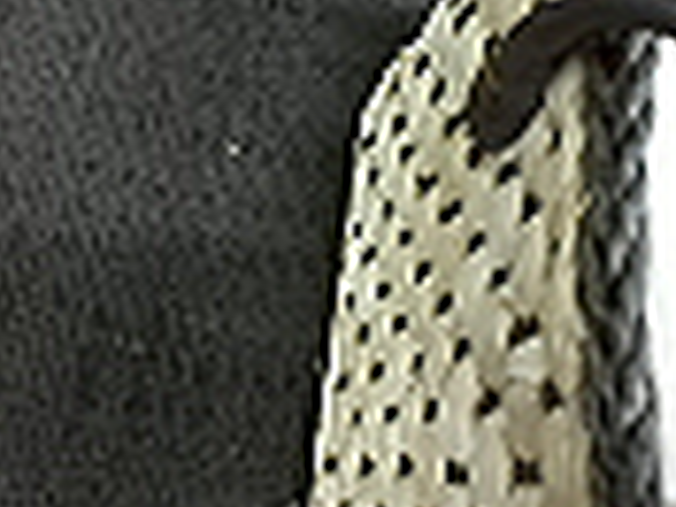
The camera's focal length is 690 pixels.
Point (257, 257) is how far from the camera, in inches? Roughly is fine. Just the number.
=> 11
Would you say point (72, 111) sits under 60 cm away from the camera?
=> yes
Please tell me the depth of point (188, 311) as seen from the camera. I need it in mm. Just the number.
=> 263
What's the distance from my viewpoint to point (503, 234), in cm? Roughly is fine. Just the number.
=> 16
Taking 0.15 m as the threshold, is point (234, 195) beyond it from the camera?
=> yes
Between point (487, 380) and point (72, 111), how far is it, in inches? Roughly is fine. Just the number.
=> 8
